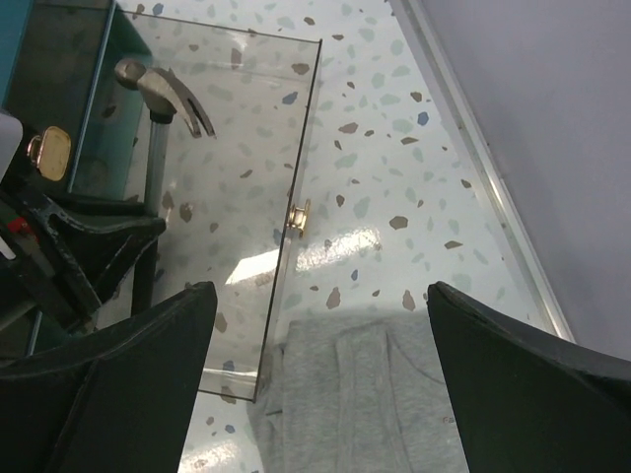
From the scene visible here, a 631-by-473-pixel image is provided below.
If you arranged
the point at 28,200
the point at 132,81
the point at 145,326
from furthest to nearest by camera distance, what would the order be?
the point at 132,81 > the point at 28,200 > the point at 145,326

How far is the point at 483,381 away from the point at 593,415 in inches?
1.60

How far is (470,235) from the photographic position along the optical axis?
399mm

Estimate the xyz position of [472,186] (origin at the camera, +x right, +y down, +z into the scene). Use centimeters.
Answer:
(15.7, -5.9, 40.7)

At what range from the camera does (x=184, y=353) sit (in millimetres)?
117

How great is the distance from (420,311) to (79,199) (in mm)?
308

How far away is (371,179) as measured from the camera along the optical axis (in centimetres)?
40.9

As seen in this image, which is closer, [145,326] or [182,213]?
[145,326]

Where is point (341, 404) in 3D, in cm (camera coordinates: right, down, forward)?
(1.6, 14.6, 34.8)

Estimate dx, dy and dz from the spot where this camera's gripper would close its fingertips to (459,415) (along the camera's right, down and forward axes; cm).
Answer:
(4.2, 3.4, -3.4)

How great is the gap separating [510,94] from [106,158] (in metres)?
0.409

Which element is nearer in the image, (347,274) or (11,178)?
(11,178)

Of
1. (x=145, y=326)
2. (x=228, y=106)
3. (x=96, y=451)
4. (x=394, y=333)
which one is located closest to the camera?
(x=96, y=451)

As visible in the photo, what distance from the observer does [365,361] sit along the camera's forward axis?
0.350 meters

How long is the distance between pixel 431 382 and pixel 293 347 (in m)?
0.128

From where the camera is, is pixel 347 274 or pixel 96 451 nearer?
pixel 96 451

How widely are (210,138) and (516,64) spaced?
313 mm

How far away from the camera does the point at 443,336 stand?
13.1 centimetres

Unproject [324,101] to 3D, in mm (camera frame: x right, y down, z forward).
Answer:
(2, -154, 423)

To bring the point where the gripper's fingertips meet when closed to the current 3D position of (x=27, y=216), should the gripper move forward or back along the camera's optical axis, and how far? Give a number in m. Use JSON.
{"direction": "forward", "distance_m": 0.040}

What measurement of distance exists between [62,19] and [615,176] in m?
0.444

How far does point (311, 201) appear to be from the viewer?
40.5 cm

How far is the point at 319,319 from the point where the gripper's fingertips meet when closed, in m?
0.246

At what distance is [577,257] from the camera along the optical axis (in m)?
0.370

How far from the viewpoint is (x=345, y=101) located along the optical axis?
423 mm

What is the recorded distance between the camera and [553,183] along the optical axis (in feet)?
1.205

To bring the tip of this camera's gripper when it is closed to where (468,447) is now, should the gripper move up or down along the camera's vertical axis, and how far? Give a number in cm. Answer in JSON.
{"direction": "down", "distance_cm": 4.0}
